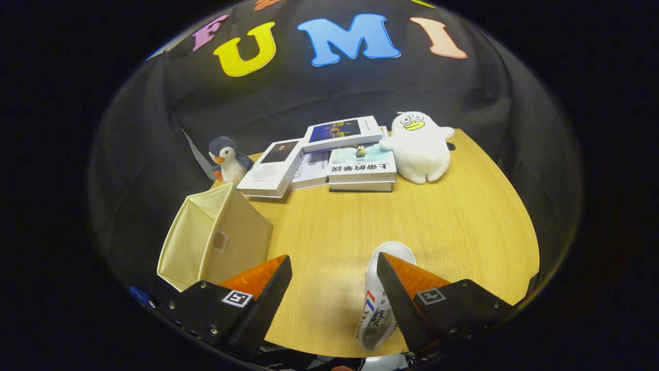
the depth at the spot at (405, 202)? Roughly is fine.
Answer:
38 centimetres
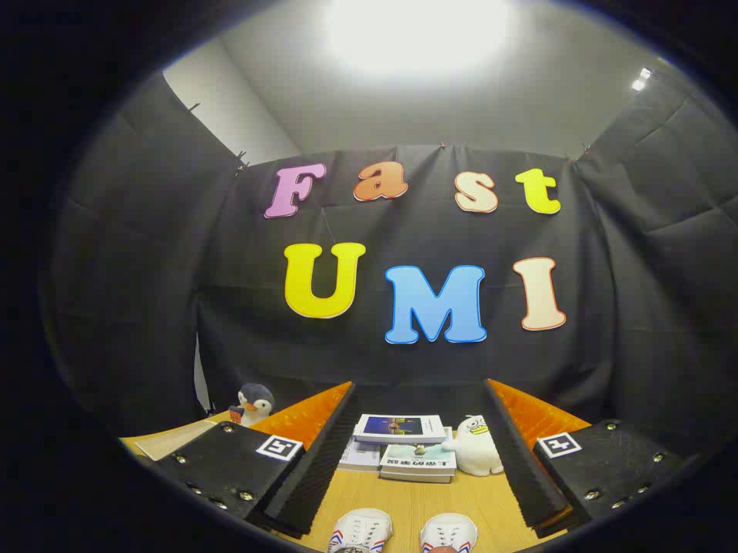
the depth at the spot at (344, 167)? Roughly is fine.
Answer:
115 centimetres
